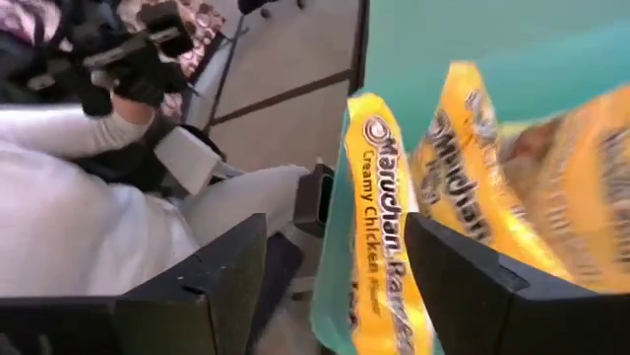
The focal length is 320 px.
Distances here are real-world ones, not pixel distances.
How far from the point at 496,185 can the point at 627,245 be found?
0.047 meters

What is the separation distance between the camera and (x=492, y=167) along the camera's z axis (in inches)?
5.93

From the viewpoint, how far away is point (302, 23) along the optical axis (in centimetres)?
177.5

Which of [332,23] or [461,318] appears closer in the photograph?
[461,318]

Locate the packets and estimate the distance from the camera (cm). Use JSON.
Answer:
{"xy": [383, 237], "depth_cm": 13.4}

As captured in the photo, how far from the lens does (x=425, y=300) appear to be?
0.299 ft

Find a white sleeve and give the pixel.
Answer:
[74, 131]

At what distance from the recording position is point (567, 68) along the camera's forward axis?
161mm

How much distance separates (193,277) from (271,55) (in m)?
1.937

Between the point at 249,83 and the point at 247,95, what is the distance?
3.57 inches

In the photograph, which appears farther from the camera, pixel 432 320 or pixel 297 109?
pixel 297 109

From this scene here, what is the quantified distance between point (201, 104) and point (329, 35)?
107.1 centimetres

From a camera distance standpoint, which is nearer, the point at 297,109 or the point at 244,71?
the point at 297,109

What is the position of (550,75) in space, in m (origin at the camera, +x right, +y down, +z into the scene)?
(0.125, -0.054, 0.166)

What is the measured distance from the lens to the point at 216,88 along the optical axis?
7.002 ft

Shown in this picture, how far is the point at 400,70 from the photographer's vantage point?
302 millimetres

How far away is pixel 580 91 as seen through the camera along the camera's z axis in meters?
0.162

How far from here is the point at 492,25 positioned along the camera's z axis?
26.1 centimetres

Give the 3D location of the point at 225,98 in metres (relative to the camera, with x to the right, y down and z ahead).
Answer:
(-0.549, -0.496, 1.970)
